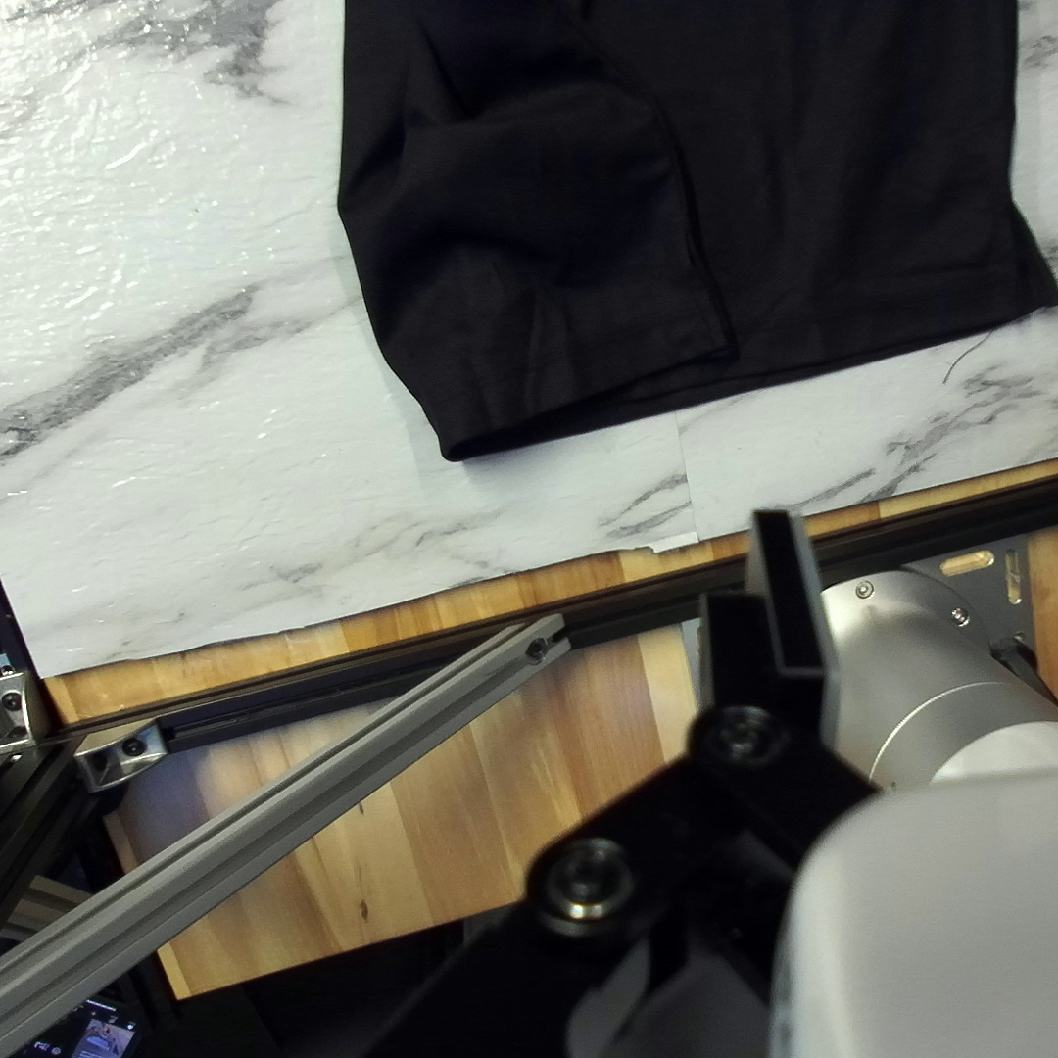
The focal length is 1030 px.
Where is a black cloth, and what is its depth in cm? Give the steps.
Location: (679, 211)
Edges: (349, 237), (1011, 140)
Size in pixels = √((1011 - 349)² + (237 - 140)²) = 669 px
Physical size ≈ 29.9 cm
Depth = focal length × physical size / size in pixels = 1030 × 29.9 / 669 = 46.0 cm
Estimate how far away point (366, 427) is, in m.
0.460
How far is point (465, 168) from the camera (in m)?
0.428
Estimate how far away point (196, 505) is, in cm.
45.6
